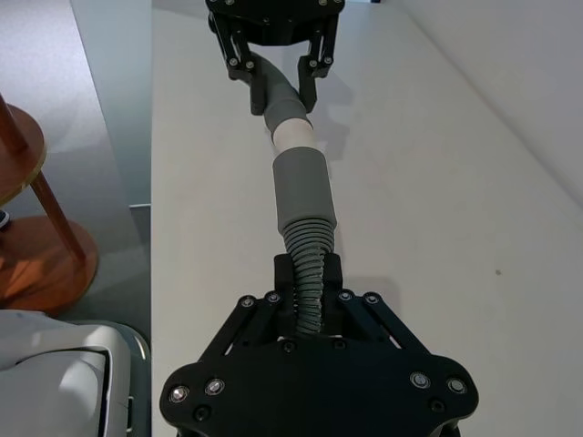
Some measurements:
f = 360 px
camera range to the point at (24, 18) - 70.3 inches.
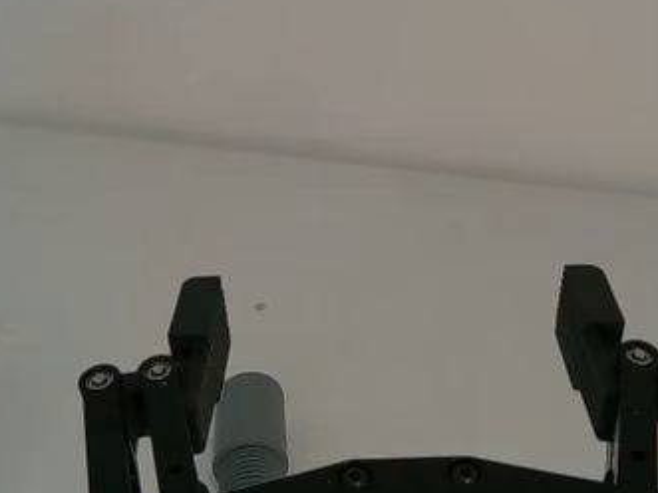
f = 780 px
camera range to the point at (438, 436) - 12.2 inches.
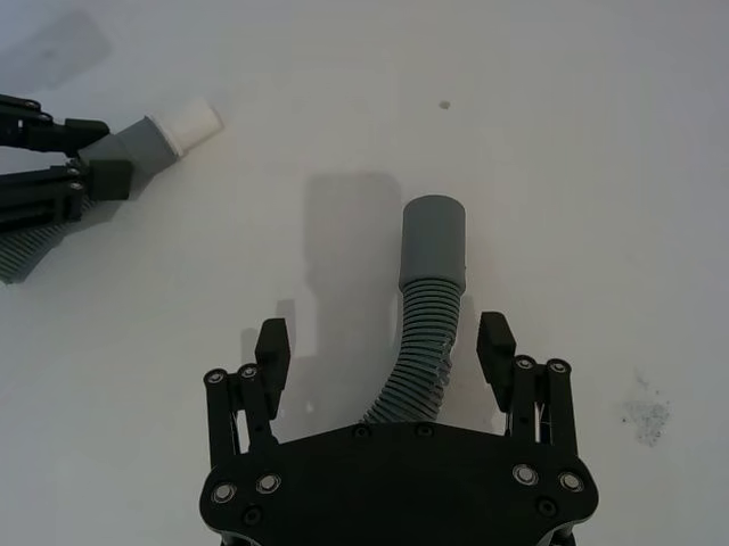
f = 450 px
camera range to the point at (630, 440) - 6.5 inches.
